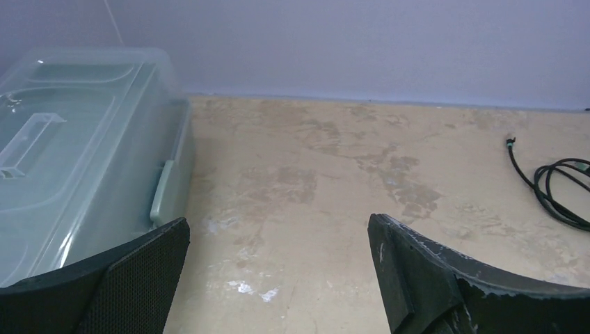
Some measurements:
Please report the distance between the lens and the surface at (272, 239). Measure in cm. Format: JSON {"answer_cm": 47.2}
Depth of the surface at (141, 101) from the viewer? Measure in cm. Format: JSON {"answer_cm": 36.1}
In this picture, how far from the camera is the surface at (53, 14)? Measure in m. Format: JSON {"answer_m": 0.472}
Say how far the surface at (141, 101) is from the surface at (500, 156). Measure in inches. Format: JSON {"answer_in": 26.0}
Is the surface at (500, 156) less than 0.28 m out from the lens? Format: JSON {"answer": false}
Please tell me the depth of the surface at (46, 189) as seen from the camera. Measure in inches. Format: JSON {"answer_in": 10.3}
